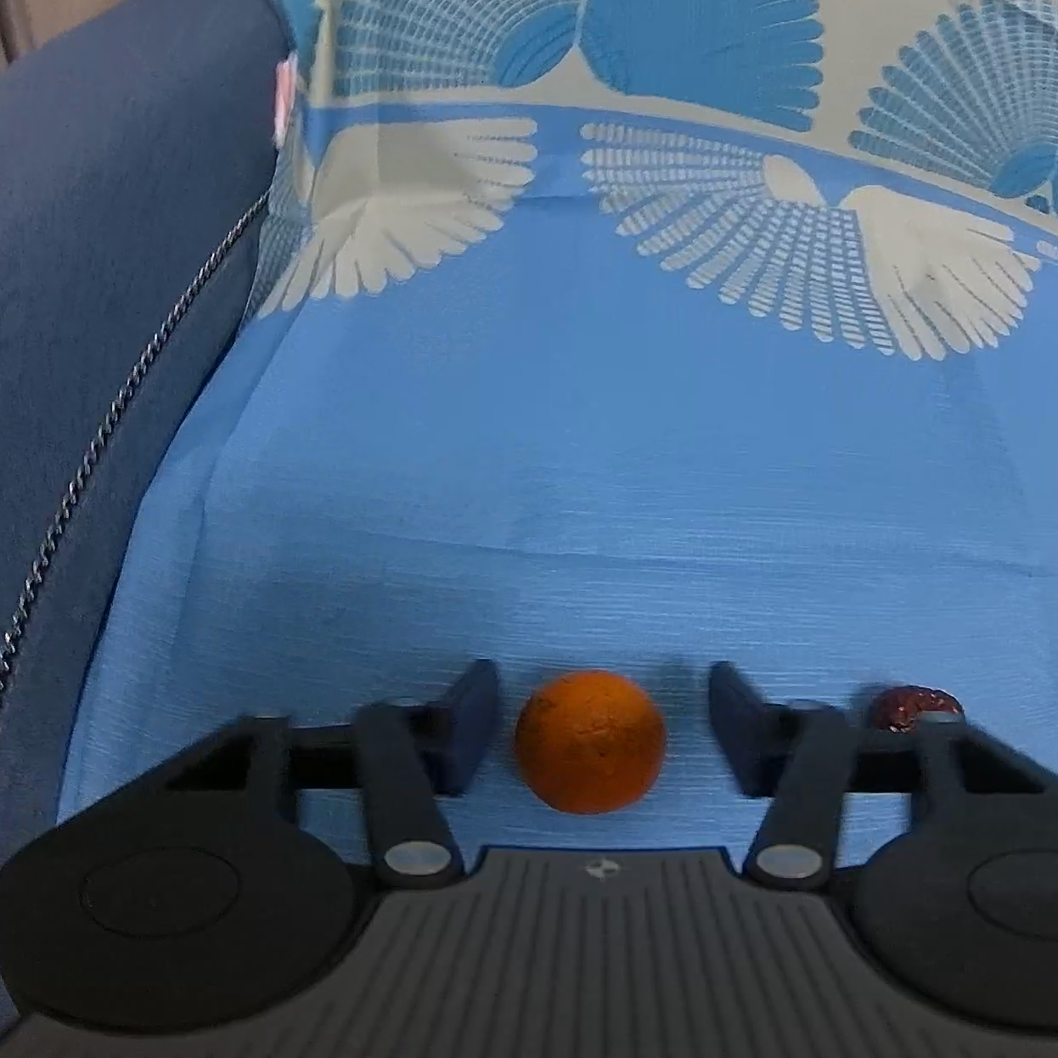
the small orange mandarin at x=590, y=741 aperture needed (meters):
0.04
